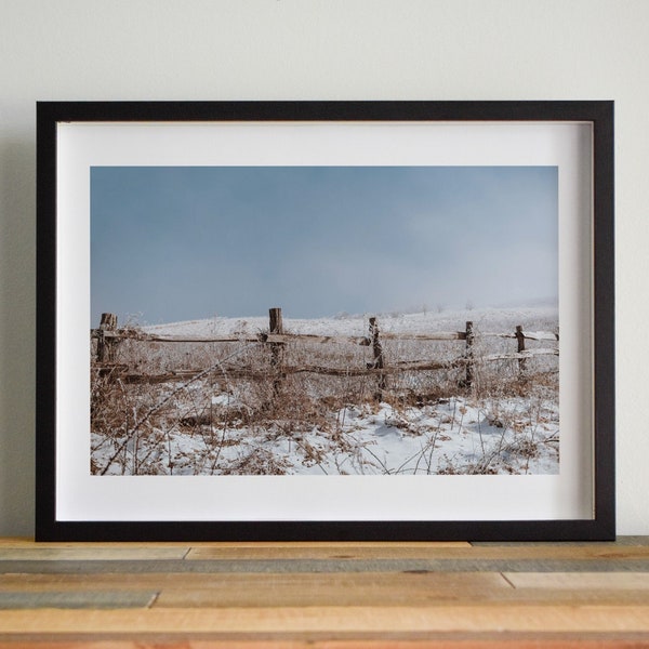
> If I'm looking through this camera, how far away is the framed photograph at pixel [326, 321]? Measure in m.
0.746 metres.
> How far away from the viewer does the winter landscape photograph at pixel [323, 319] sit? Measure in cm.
74.7 centimetres.
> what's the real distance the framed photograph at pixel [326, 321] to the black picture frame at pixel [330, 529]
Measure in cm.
15.7 centimetres.
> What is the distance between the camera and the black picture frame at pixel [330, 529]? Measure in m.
0.733 metres.
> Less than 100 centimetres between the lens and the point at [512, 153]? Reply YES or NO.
YES.
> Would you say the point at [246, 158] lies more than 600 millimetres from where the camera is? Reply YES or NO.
YES.
